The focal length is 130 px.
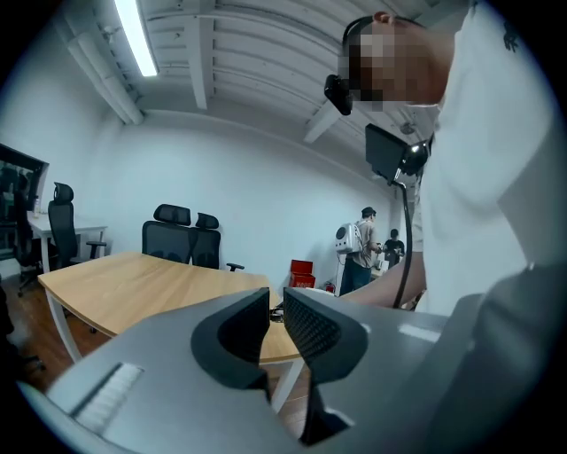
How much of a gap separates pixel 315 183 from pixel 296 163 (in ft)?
1.212

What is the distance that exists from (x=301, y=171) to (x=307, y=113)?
744 mm

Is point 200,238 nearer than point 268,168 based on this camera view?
Yes

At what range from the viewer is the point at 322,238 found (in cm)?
178.0

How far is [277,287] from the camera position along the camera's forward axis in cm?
161.2

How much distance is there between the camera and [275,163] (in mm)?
1533

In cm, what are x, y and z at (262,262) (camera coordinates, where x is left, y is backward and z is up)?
(23.4, -154.5, -43.0)

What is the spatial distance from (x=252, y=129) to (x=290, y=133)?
0.468 metres

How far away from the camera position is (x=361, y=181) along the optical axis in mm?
1983

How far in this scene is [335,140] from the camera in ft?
5.552

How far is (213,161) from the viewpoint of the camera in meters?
1.318

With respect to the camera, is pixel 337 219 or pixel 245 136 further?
pixel 337 219

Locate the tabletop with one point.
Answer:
(133, 279)

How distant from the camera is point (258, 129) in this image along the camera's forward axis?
138.5 centimetres

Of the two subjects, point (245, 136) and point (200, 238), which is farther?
point (245, 136)

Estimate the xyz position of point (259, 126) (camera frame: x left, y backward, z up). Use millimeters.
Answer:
(280, -1383, 1194)

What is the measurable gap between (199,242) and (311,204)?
135.2 cm

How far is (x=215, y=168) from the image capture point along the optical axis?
1329 mm
